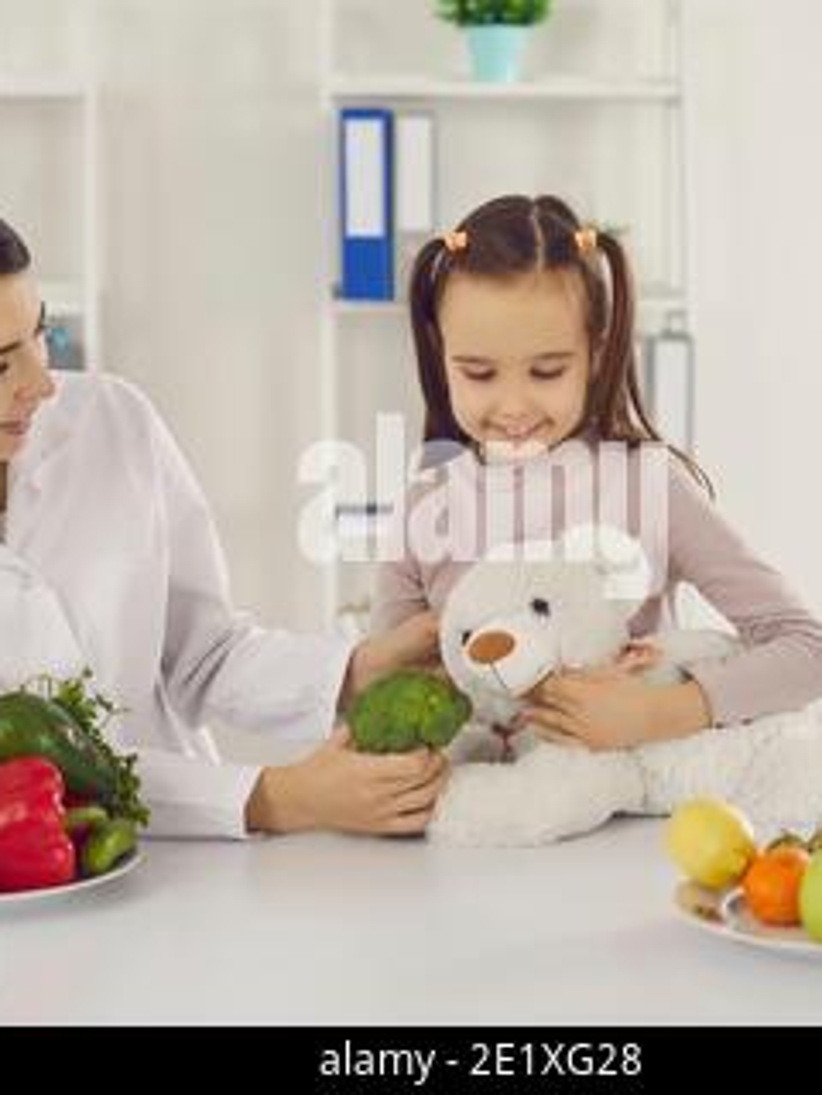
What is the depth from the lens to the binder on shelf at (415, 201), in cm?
342.0
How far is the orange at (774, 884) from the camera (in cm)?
146.0
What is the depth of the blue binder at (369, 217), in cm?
342.0
